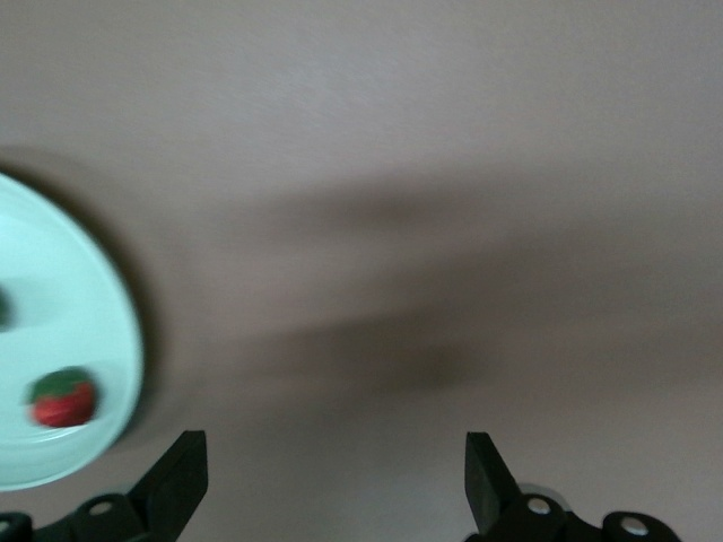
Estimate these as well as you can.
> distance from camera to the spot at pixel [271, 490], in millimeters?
Roughly 296mm from the viewpoint.
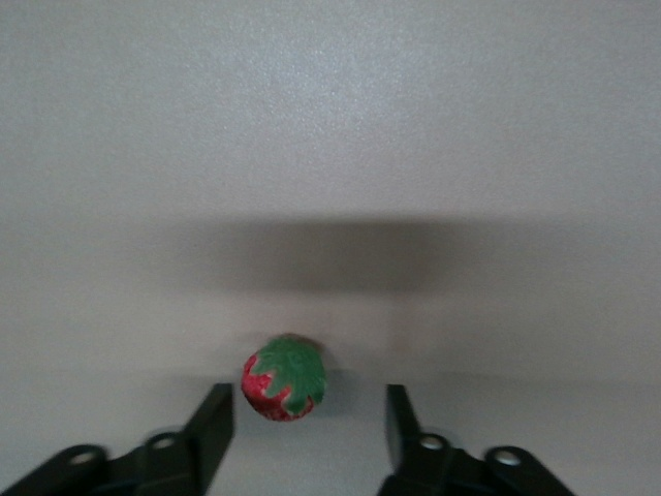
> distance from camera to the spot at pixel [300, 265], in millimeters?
Roughly 154mm from the viewpoint.
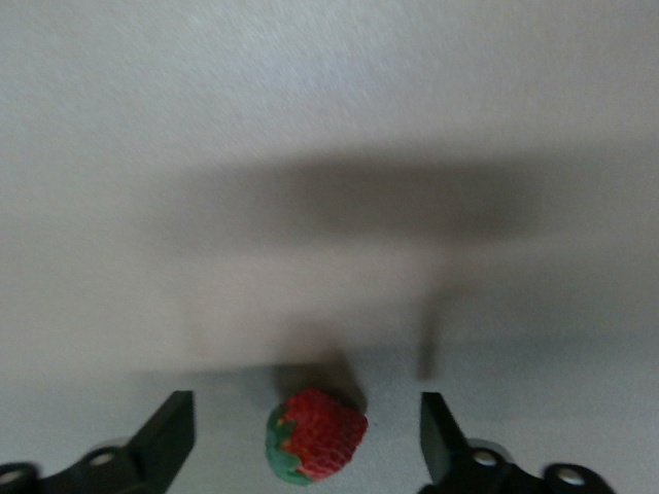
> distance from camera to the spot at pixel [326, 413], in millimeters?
Roughly 141mm from the viewpoint.
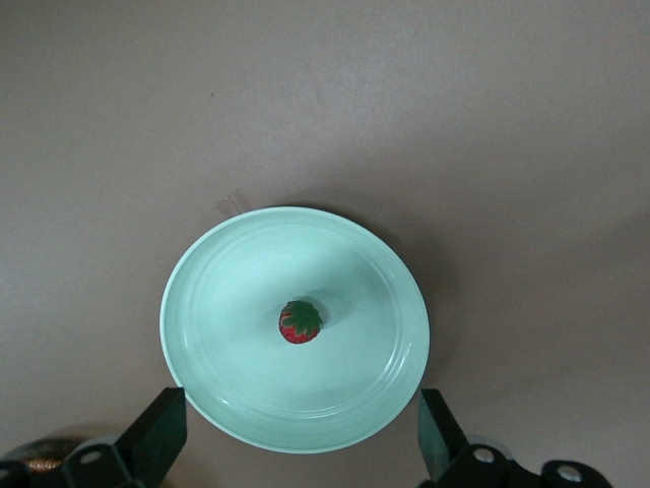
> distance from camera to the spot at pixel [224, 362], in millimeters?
Roughly 312mm from the viewpoint.
